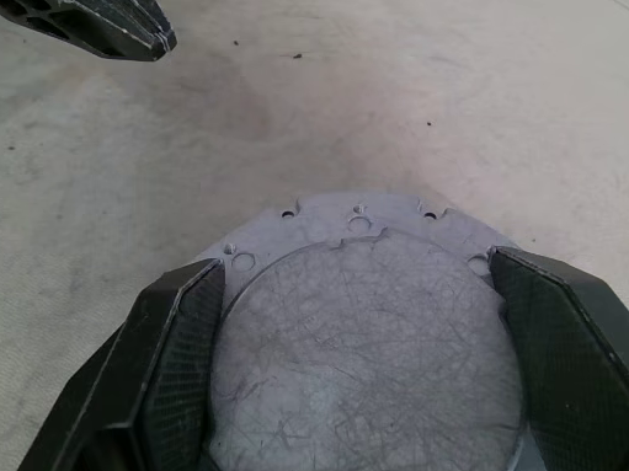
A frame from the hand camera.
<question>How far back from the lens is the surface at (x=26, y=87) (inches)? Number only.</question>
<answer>5.3</answer>
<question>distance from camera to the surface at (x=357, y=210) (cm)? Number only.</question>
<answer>10.7</answer>
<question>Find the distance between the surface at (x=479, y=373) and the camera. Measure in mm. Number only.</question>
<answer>81</answer>
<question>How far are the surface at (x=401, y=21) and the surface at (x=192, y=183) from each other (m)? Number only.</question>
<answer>0.100</answer>
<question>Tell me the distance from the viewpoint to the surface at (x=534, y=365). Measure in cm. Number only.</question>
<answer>7.7</answer>
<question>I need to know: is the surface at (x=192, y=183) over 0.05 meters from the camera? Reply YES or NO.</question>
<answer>YES</answer>
